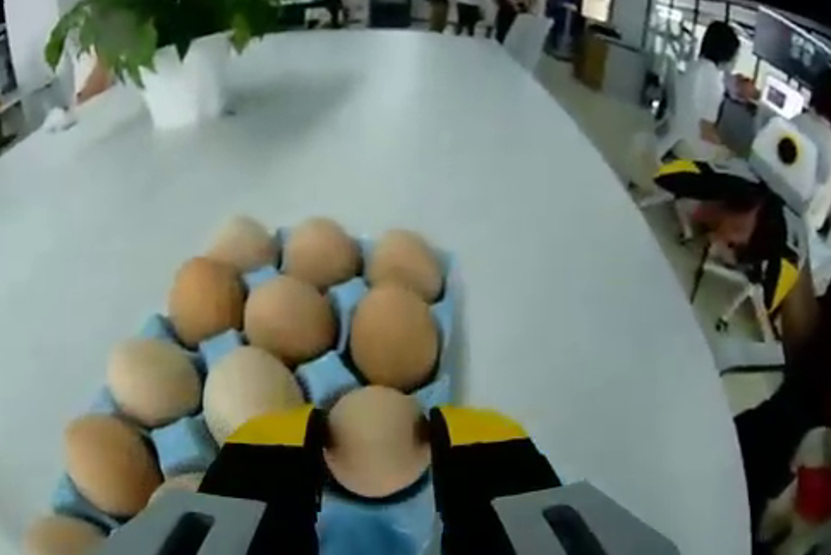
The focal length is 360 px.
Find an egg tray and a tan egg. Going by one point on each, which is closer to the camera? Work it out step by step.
Egg tray: pixel (182, 444), depth ~ 10.7 cm
Tan egg: pixel (394, 329), depth ~ 14.3 cm
Depths: 10.7 < 14.3
Answer: egg tray
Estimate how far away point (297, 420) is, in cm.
9.4
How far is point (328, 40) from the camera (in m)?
1.101
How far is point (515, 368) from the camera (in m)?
0.179
